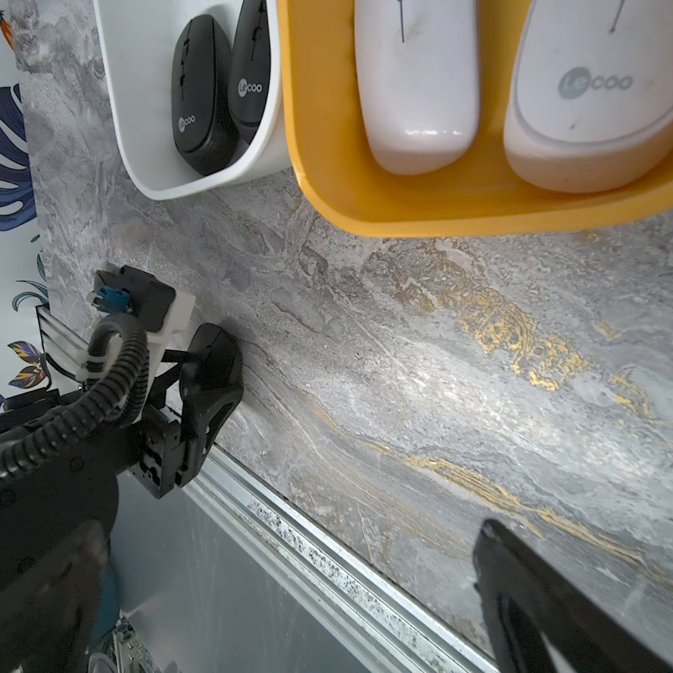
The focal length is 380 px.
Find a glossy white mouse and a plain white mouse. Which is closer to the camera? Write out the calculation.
Glossy white mouse: at (615, 61), depth ~ 12.2 cm
Plain white mouse: at (417, 38), depth ~ 16.0 cm
Compare the depths: 12.2 < 16.0
Closer to the camera: glossy white mouse
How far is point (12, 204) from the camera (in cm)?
61.5
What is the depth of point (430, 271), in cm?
21.1
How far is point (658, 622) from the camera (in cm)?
17.6
